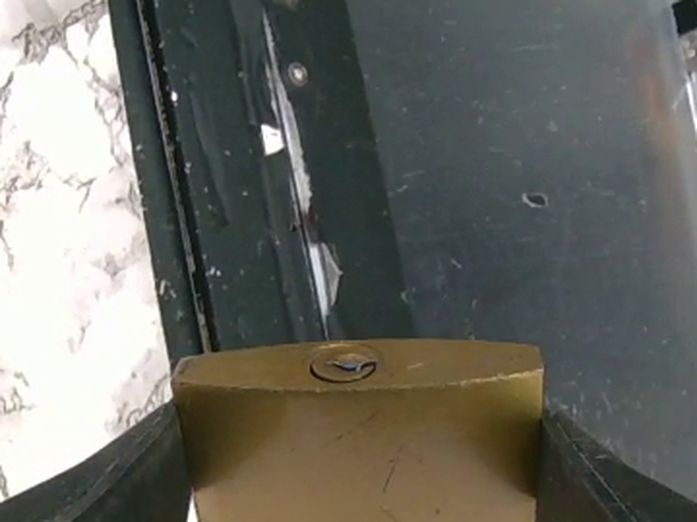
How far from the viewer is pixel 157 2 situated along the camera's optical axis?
39.7cm

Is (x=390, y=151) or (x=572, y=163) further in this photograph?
(x=572, y=163)

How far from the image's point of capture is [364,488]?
13.3cm

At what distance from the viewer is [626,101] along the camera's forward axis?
628mm

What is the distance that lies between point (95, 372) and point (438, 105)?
0.903 feet

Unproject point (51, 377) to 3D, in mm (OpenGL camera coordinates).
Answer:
(-126, -50, -327)

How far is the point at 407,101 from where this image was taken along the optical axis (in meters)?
0.481

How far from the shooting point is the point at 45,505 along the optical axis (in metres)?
0.095

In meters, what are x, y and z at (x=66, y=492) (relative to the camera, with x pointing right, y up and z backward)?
(-0.037, -0.030, -0.100)

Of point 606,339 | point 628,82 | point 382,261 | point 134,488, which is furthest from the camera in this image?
point 628,82

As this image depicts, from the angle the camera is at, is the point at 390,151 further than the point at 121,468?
Yes

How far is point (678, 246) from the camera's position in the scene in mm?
635

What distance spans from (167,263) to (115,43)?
0.354 feet

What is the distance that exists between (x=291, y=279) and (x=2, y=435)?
0.520 ft

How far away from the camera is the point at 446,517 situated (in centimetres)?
13.5

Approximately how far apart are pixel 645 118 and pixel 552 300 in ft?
0.717

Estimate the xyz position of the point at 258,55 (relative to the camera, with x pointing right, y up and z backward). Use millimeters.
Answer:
(-48, 110, -424)

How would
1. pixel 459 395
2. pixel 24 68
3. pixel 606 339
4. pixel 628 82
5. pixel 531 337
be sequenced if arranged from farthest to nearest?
pixel 628 82
pixel 606 339
pixel 531 337
pixel 24 68
pixel 459 395

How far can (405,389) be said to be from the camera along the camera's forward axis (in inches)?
5.03

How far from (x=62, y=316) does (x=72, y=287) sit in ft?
0.045

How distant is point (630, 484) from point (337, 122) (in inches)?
14.41

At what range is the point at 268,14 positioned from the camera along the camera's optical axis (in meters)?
0.432
